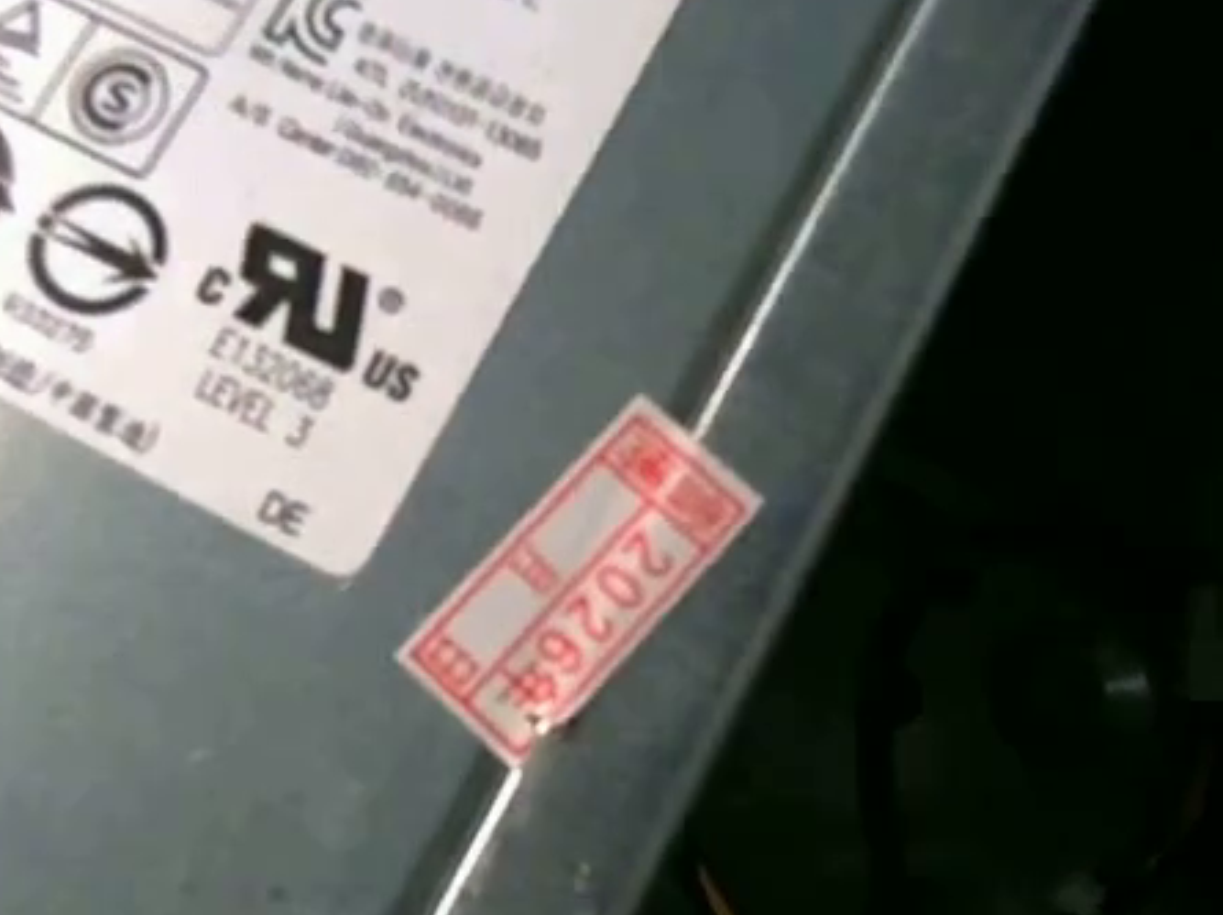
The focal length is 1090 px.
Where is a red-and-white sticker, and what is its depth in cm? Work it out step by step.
Pixel: (578, 583)
Endpoints: (458, 713), (701, 452)
Apparent size = sqrt((701 - 458)**2 + (713 - 452)**2) = 357 px
Physical size ~ 1.5 cm
Distance from the camera = focal length * physical size / apparent size = 1090 * 1.5 / 357 = 4.6 cm
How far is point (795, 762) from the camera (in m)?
0.194
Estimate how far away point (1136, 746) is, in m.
0.194
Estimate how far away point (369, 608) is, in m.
0.044
